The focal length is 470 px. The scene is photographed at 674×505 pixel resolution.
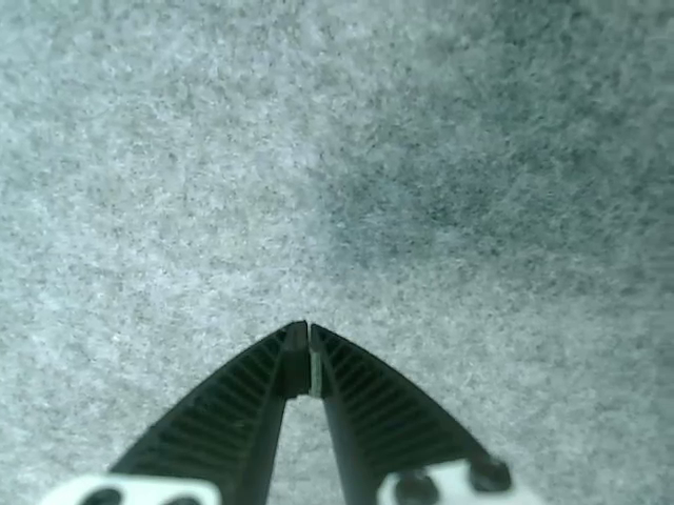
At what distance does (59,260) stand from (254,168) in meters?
0.072

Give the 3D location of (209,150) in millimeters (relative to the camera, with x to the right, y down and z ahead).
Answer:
(-37, -31, 142)

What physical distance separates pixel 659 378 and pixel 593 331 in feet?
0.099

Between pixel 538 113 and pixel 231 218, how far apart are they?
95 mm

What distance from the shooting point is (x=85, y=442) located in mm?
180

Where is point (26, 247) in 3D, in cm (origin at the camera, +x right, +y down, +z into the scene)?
(-10.0, -0.2, 15.4)

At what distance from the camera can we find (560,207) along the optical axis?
5.61 inches

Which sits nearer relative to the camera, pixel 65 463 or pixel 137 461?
pixel 137 461

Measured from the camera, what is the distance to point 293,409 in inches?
6.76

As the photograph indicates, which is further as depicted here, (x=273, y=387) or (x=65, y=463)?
(x=65, y=463)

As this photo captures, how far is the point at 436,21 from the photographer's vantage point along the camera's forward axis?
12.7 centimetres

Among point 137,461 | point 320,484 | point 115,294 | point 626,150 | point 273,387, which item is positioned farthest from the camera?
point 320,484

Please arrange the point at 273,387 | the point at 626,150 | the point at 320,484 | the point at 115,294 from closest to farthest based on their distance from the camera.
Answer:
1. the point at 273,387
2. the point at 626,150
3. the point at 115,294
4. the point at 320,484

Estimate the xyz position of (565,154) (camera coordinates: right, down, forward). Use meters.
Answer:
(0.066, -0.029, 0.137)

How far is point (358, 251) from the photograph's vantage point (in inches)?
5.90

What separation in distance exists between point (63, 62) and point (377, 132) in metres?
0.091

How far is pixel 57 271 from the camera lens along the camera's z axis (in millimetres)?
157

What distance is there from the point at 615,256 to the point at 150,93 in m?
0.147

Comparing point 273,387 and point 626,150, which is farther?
point 626,150

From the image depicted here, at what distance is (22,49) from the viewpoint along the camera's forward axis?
5.27 inches

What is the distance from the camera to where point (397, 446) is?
0.083 metres

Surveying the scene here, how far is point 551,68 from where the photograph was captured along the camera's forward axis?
0.427 feet

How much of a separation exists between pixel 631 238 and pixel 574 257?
0.056ft
